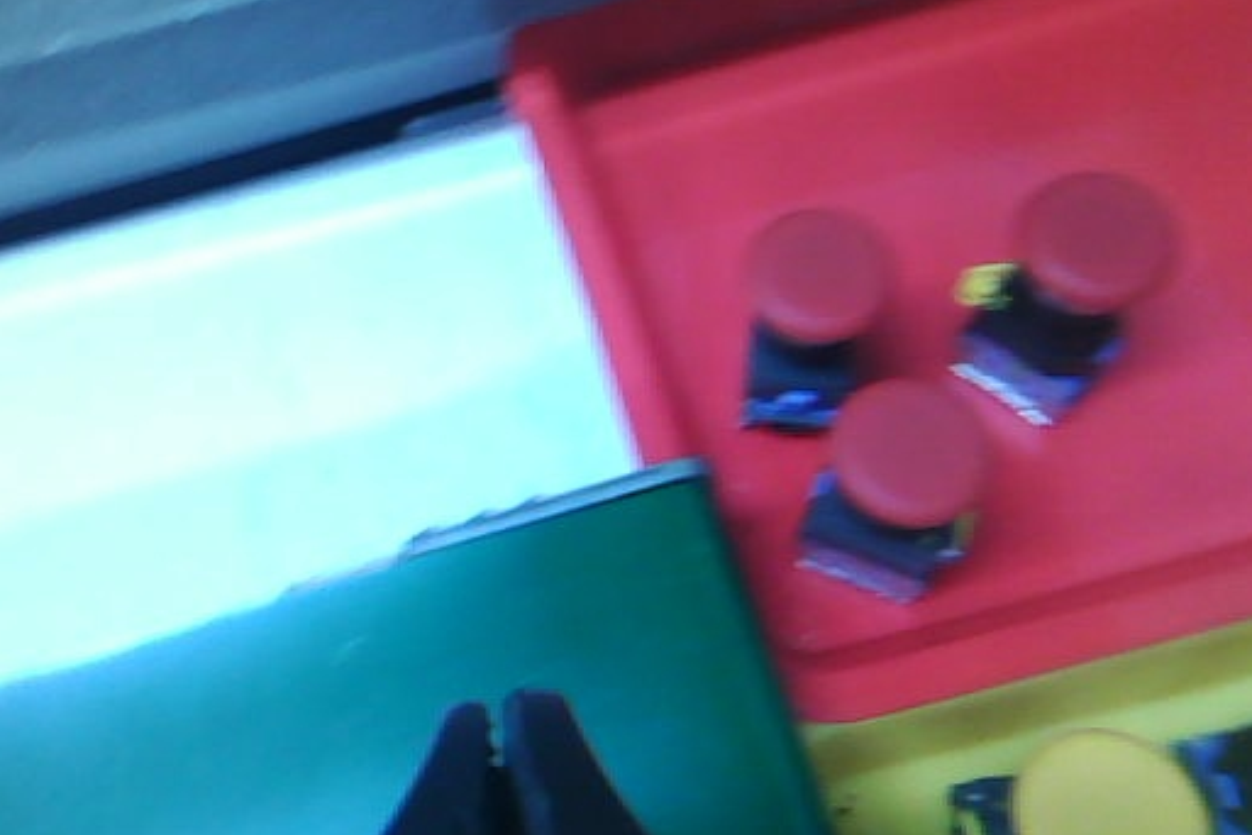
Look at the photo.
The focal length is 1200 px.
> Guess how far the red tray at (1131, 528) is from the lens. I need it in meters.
0.351 meters
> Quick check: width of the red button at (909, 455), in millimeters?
34 millimeters
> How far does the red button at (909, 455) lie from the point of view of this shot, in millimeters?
286 millimeters
